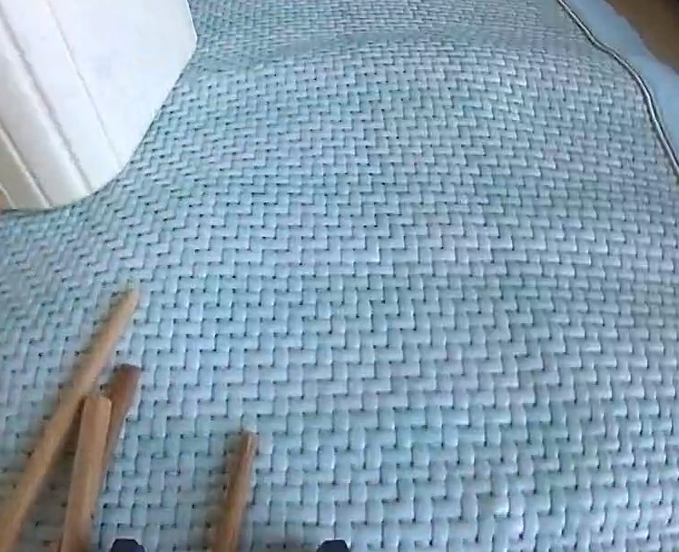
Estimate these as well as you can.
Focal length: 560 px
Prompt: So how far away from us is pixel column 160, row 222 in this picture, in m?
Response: Maybe 0.177 m.

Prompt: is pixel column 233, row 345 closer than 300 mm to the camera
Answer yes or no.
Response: yes

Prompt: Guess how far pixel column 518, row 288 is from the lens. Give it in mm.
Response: 164 mm, roughly.

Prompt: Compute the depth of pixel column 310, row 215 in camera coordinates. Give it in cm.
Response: The camera is 17.9 cm from pixel column 310, row 215.

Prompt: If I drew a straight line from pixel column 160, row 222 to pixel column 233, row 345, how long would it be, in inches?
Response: Just about 2.1 in.

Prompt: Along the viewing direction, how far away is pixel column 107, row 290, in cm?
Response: The depth is 16.1 cm.

